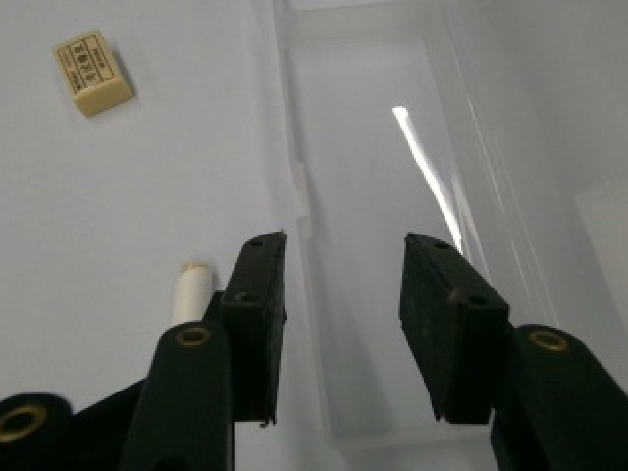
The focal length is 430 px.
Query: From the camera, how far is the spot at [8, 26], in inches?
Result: 8.1 in
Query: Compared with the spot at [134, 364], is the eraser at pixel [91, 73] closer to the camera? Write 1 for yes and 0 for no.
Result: 0
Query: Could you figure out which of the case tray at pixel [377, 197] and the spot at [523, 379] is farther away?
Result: The case tray at pixel [377, 197]
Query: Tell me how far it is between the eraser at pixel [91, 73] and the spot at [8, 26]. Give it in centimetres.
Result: 7.1 cm
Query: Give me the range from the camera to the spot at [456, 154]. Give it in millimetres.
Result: 179 mm
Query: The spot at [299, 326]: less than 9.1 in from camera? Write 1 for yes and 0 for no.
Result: 1
